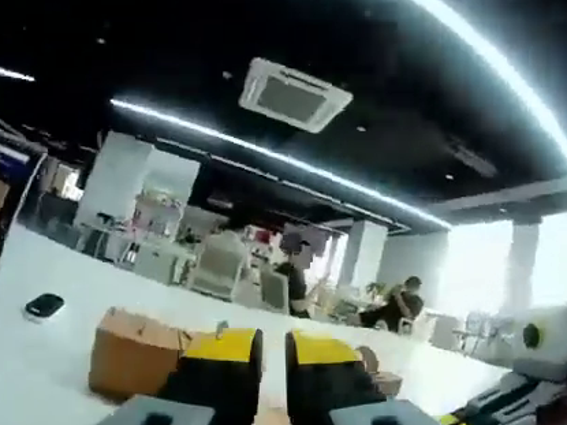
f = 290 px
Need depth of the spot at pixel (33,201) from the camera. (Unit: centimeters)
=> It's 355.4cm away.
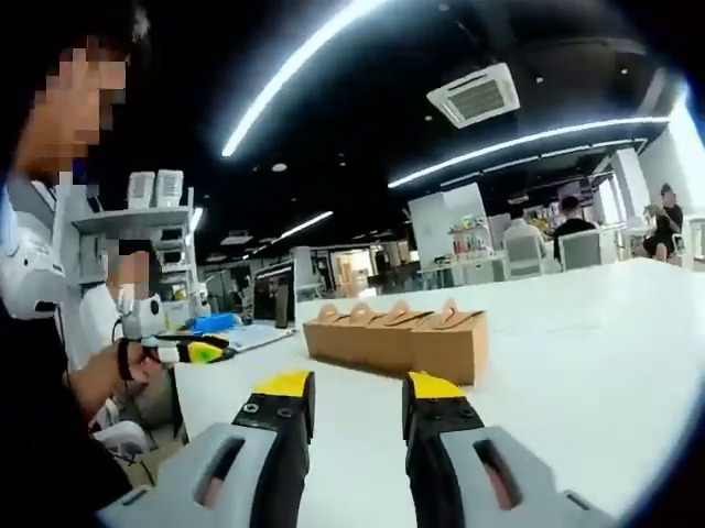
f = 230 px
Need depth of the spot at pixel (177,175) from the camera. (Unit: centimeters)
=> It's 176.9cm away.
